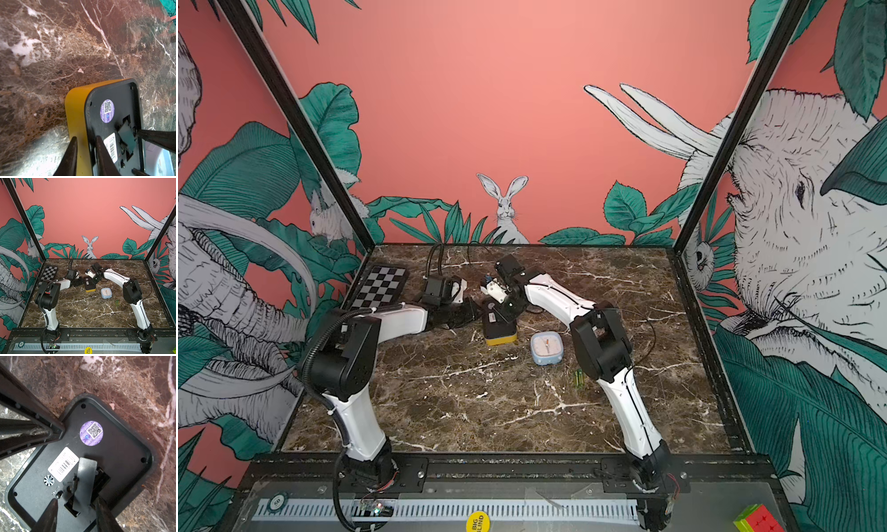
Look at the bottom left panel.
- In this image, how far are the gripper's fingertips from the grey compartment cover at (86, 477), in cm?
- 2.4 cm.
